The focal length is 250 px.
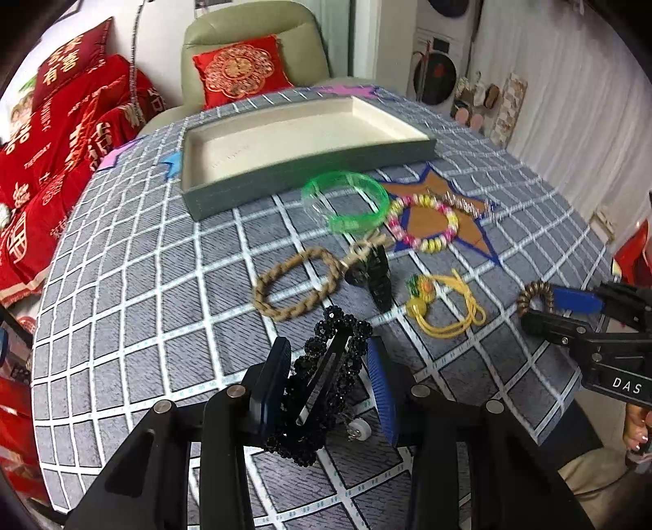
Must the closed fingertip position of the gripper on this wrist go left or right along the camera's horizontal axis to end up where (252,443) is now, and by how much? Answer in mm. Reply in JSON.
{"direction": "left", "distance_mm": 23}

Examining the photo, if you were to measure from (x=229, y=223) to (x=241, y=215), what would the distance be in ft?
0.04

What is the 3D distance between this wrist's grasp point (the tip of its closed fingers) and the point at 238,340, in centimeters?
5.7

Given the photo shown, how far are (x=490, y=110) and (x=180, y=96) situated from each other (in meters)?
2.43

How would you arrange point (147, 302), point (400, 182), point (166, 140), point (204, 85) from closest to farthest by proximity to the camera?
1. point (147, 302)
2. point (400, 182)
3. point (166, 140)
4. point (204, 85)

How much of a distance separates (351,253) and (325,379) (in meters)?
0.10

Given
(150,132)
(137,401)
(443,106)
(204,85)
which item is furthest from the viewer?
(443,106)

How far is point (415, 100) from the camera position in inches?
19.25

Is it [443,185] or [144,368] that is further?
[443,185]

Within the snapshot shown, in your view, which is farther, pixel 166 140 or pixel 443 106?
pixel 443 106

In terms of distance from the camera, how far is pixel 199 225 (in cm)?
20.3

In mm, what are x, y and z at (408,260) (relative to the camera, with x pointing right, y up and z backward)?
(60, 14, -183)

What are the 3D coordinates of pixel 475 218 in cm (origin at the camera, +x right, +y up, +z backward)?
(14.7, 6.0, -21.6)

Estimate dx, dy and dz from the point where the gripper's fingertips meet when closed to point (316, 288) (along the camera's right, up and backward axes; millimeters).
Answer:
(-8, 28, -37)

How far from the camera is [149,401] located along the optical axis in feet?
0.38

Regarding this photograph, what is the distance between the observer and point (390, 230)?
0.20 m

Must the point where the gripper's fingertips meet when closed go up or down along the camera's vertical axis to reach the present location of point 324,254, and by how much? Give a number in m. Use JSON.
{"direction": "up", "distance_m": 0.052}

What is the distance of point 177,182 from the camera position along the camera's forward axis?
254mm

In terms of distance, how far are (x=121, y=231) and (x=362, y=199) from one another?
0.26 meters

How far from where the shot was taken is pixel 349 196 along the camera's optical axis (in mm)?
226

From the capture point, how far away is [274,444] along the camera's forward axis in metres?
0.09

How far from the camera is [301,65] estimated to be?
36.04 inches

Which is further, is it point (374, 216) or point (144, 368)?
point (374, 216)

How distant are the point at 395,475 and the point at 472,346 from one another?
0.309 ft

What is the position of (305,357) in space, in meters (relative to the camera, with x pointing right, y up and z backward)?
(-0.011, -0.036, -0.112)

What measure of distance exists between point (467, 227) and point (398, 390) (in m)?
0.19

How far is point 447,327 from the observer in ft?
0.48
